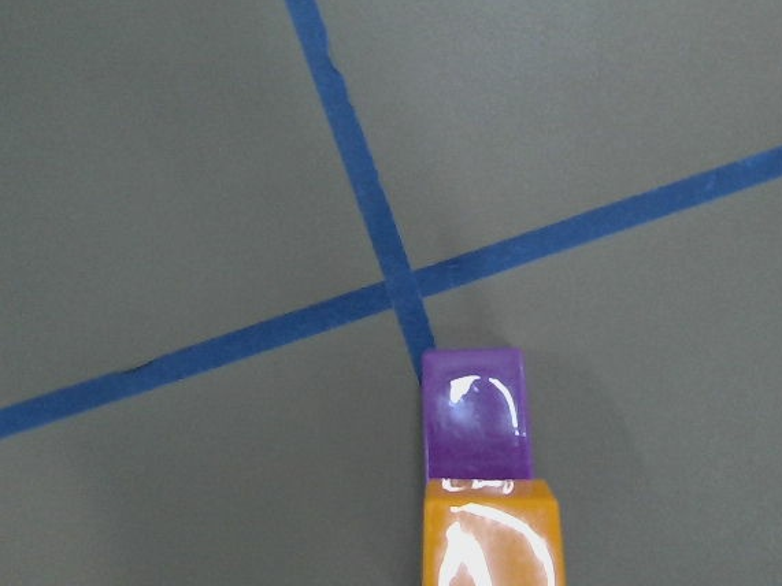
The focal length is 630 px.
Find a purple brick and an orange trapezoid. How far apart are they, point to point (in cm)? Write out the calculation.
Purple brick: at (474, 414), depth ~ 18.9 cm
Orange trapezoid: at (492, 555), depth ~ 14.3 cm
Gap in the image plane ~ 2.3 cm
Depth gap = 18.9 - 14.3 = 4.6 cm
Distance = sqrt(gap in the image plane**2 + depth gap**2) = sqrt(2.3**2 + 4.6**2) = 5.1 cm
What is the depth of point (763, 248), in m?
0.215
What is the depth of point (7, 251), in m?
0.223
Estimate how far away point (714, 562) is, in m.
0.213
